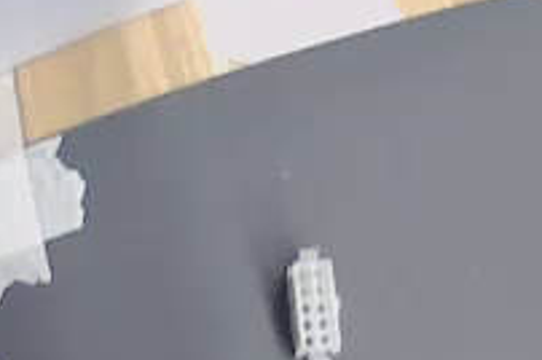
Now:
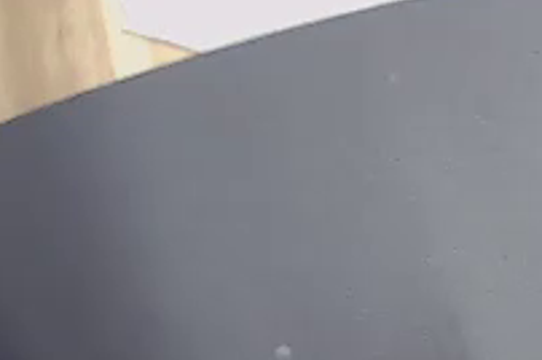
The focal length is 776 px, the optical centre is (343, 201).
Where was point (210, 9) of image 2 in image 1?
[252, 48]
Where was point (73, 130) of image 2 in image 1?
[199, 95]
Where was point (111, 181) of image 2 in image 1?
[216, 114]
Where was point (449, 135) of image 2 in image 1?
[348, 92]
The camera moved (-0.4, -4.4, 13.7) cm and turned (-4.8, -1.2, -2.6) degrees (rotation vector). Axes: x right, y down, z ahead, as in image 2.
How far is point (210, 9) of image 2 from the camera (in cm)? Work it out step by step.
Same point in image 1: (252, 48)
Lens distortion: too large to triangulate
Estimated depth ~ 9.0 cm
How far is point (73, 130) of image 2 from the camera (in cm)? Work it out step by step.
Same point in image 1: (199, 95)
Lens distortion: too large to triangulate
Estimated depth ~ 8.7 cm
